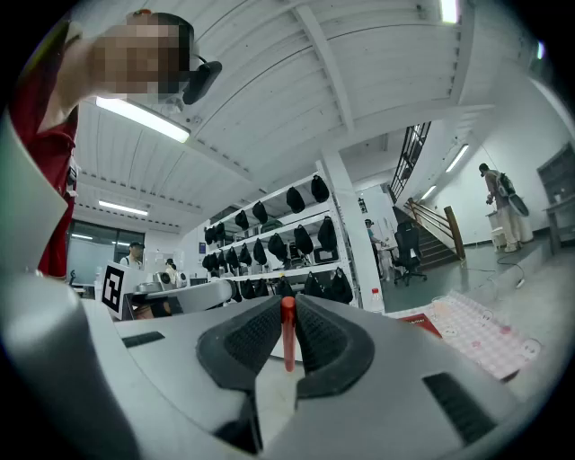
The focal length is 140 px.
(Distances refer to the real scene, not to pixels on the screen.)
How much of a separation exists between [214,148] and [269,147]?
0.887 meters

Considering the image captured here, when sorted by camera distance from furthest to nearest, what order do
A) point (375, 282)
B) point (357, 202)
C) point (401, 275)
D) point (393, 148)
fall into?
point (393, 148)
point (401, 275)
point (357, 202)
point (375, 282)

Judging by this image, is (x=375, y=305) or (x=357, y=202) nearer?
(x=375, y=305)

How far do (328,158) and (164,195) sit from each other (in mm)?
3538

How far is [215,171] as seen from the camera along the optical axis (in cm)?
222.7

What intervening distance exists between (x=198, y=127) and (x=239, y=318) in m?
2.247

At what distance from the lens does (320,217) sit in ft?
3.777

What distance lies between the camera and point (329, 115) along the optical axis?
1.533 m

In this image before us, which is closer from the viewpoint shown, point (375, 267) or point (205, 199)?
point (375, 267)

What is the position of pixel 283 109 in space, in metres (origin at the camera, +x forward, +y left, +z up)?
(1.392, 0.073, 1.533)

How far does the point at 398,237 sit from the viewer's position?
81.22 inches

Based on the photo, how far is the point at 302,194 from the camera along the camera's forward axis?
1.552 metres

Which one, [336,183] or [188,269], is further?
[188,269]

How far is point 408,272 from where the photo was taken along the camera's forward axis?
2169mm

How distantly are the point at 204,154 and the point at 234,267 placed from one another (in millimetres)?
1660

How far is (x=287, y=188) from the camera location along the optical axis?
136.9cm

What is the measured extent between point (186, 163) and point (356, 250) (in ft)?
9.459

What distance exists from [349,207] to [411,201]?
176.93 inches

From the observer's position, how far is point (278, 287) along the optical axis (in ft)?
3.749

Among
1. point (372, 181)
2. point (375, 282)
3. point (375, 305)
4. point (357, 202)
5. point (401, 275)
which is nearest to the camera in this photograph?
point (375, 305)

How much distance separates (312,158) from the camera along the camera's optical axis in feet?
7.420

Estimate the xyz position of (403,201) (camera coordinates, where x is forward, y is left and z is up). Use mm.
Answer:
(4420, -4597, 1102)

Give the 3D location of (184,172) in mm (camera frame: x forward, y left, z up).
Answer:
(2037, 1942, 1062)
